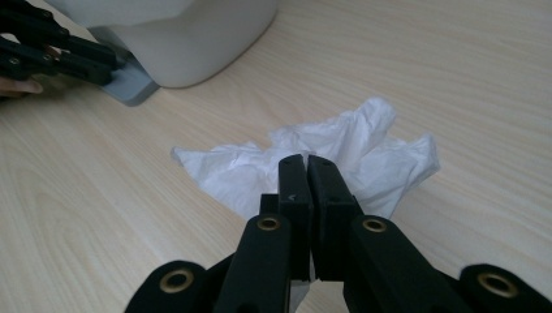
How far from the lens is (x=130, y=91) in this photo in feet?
0.891

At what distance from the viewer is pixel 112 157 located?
0.247 m

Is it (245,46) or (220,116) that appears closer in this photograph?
(220,116)

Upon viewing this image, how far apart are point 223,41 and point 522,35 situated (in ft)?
0.882

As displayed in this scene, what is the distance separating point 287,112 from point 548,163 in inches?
7.37

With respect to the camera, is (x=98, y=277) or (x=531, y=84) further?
(x=531, y=84)

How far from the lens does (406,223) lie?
0.182 m

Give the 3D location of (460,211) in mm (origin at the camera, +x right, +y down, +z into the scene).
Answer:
(119, 36, 182)

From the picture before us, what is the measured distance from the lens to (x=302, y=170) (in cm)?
9.8

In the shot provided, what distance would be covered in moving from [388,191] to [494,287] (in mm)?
63

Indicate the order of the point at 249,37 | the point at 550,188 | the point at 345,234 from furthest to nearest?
the point at 249,37 > the point at 550,188 > the point at 345,234

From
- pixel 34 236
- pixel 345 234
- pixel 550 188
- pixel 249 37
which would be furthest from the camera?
pixel 249 37

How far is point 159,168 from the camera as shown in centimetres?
23.3

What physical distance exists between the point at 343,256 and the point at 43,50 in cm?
34.0

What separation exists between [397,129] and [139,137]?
0.721ft

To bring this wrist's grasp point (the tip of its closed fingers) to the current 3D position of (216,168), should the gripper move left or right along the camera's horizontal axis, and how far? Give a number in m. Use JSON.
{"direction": "left", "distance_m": 0.039}

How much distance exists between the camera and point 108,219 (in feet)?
0.706

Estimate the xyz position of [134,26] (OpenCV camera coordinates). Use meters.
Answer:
(-0.105, -0.097, 0.210)

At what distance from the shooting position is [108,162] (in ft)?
0.802

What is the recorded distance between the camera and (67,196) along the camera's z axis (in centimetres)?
23.2

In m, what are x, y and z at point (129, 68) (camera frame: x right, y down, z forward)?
(-0.150, -0.090, 0.289)

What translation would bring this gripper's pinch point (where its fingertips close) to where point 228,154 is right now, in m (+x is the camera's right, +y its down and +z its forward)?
(-0.034, -0.007, 0.037)

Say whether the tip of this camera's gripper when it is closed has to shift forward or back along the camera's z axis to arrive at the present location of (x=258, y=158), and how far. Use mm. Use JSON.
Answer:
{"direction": "forward", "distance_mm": 30}

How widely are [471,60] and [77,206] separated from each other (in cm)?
35.3

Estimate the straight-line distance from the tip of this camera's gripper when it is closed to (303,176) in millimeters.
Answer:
21

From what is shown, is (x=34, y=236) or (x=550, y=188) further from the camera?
(x=34, y=236)

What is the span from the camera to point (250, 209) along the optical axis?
12.8 cm
